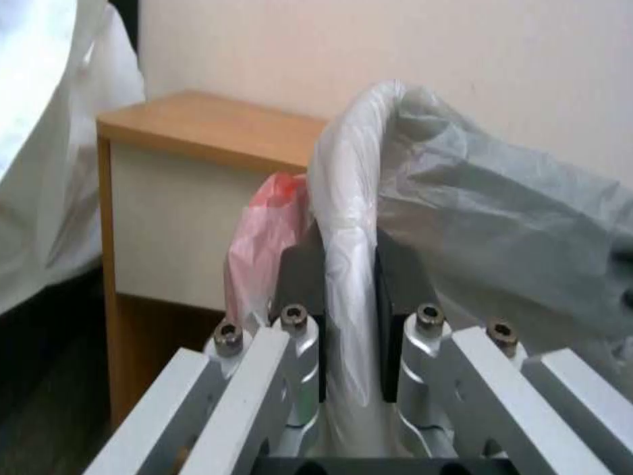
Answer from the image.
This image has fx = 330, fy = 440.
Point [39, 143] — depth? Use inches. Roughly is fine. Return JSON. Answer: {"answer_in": 9}
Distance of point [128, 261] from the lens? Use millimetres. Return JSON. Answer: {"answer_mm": 393}
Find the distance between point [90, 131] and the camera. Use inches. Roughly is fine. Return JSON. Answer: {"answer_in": 17}
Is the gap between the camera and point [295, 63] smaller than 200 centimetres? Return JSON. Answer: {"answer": true}
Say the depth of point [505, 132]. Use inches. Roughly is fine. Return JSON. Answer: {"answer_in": 26}
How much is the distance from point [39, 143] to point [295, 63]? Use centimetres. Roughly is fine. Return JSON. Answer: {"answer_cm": 48}
